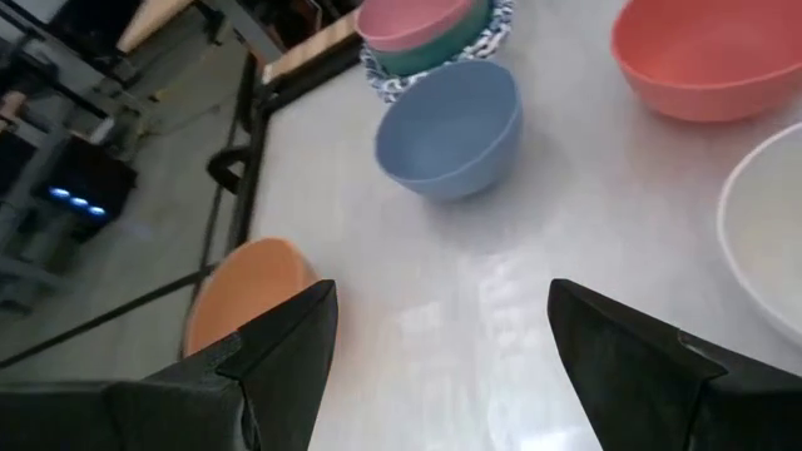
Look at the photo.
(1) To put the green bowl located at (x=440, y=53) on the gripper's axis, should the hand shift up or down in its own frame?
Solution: up
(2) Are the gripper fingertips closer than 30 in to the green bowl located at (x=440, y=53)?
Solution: yes
